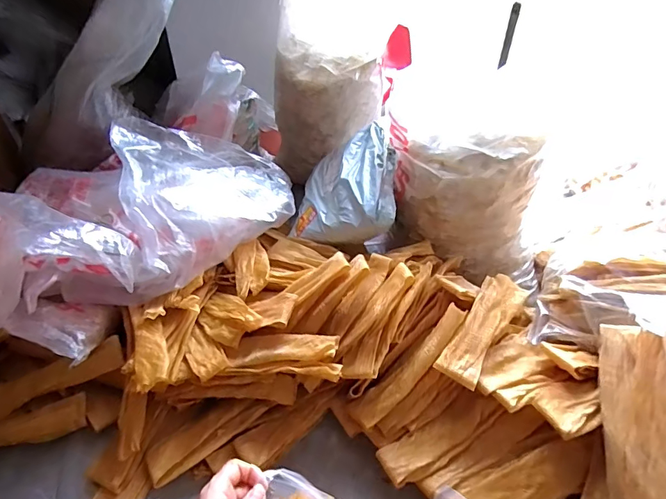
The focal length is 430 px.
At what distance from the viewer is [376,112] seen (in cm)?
139.8

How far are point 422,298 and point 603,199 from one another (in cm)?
76.4

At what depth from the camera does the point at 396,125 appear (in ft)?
3.498

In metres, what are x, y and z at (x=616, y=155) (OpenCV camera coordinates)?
(0.834, -0.279, 1.358)

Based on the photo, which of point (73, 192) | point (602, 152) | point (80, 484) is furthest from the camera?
point (602, 152)

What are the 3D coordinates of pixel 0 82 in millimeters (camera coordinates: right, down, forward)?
(-994, -499, 1197)

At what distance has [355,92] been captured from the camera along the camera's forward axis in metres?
1.288

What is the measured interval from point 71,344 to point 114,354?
0.423 ft

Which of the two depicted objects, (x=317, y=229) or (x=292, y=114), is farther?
(x=292, y=114)

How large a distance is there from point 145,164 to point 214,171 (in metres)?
0.166

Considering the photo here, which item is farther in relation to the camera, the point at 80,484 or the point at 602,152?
the point at 602,152

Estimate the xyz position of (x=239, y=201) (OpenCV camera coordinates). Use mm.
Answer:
(-237, -121, 1058)

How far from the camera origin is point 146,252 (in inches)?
34.83

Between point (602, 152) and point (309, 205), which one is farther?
point (602, 152)

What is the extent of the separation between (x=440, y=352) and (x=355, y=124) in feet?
2.641

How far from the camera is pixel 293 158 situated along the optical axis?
144.8cm

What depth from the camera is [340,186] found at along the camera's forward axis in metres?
1.140

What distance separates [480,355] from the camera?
0.821 m

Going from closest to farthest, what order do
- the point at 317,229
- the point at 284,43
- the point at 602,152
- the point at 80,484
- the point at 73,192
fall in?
the point at 80,484
the point at 73,192
the point at 317,229
the point at 284,43
the point at 602,152

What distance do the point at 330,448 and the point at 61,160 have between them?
38.67 inches

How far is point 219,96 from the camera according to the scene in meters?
1.139

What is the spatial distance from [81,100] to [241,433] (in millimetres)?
882

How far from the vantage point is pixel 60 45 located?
1.244m
